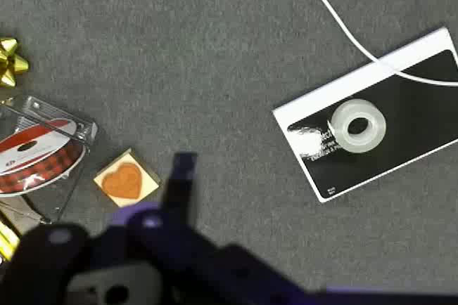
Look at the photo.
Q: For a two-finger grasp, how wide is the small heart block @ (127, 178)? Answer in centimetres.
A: It's about 5.3 centimetres across.
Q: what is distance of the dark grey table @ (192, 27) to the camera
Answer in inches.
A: Around 20.7 inches.
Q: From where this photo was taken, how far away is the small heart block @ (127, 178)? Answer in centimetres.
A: About 55.5 centimetres from the camera.
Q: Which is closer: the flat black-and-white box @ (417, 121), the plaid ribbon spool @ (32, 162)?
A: The plaid ribbon spool is closer to the camera.
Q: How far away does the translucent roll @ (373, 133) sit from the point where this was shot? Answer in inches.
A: Roughly 21.2 inches from the viewpoint.
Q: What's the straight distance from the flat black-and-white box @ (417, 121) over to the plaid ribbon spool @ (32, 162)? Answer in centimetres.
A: I get 38.5 centimetres.
